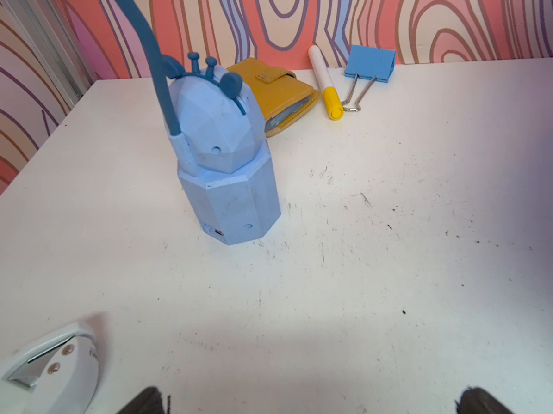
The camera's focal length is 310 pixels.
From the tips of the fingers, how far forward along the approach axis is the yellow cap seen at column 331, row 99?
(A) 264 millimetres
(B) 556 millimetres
(A)
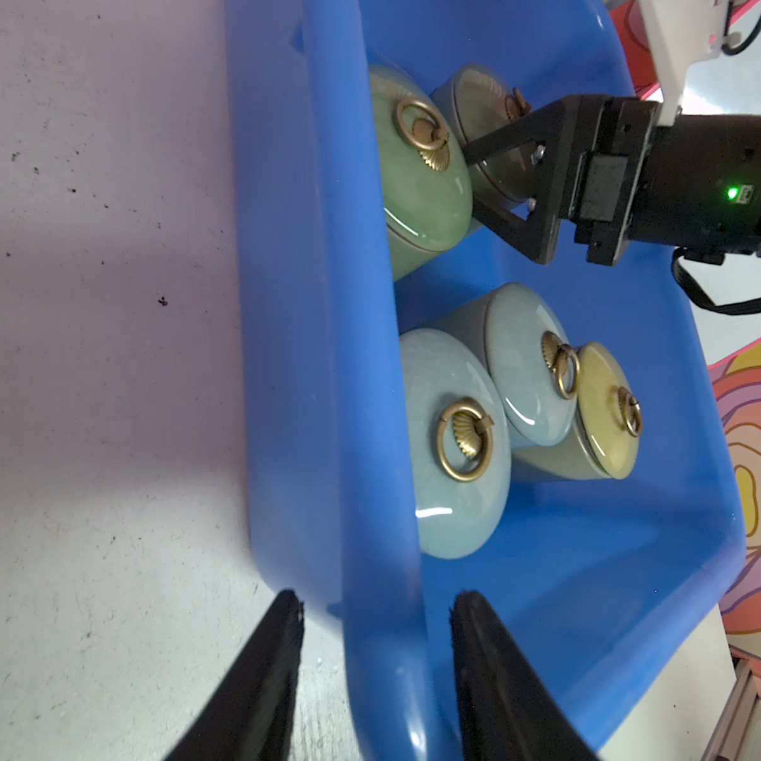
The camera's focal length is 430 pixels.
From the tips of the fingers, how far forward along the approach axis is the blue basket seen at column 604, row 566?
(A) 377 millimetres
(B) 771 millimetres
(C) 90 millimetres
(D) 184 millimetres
(C)
